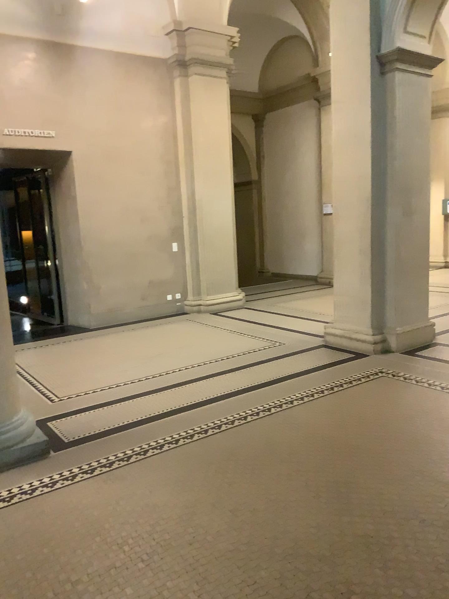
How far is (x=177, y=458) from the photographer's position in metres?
3.28

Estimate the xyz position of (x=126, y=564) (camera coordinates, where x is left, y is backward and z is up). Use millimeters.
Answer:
(449, -2297, -1249)

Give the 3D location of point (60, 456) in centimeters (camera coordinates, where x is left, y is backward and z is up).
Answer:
(111, -340, -112)

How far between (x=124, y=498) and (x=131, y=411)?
1343mm

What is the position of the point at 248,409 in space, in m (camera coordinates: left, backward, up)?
(-0.20, -4.06, -0.95)

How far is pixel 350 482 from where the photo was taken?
9.45 ft

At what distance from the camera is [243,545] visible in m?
2.38

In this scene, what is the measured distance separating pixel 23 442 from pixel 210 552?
1.68 metres

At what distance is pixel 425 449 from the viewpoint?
3.22m

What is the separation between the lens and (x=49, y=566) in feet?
7.59

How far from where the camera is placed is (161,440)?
357 centimetres

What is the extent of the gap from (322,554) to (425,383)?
2.47 metres

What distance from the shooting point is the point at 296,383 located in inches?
180

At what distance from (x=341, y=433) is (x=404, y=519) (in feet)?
3.47

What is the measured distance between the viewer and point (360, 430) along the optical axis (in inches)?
141

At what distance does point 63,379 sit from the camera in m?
4.85
